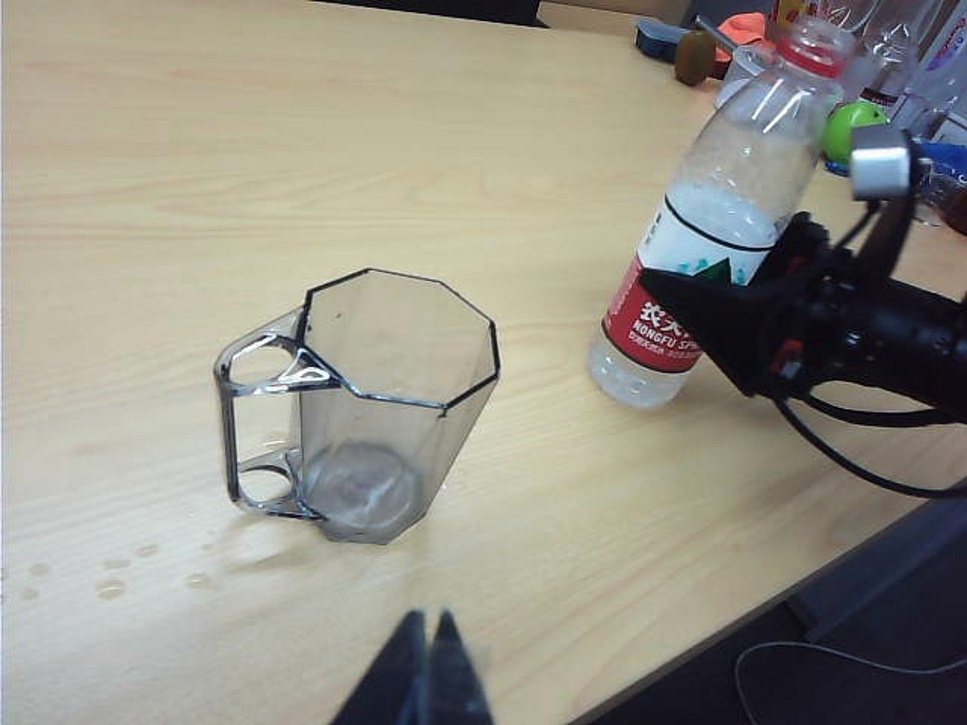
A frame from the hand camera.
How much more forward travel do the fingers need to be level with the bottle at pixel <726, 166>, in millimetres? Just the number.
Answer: 289
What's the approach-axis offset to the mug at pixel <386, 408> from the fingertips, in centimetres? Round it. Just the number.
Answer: 14
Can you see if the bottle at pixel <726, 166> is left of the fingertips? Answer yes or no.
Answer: No
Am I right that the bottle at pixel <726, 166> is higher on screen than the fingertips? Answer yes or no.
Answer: Yes
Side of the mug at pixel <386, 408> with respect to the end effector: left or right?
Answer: left
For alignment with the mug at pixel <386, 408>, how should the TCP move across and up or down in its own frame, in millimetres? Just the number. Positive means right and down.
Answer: [-32, 55]
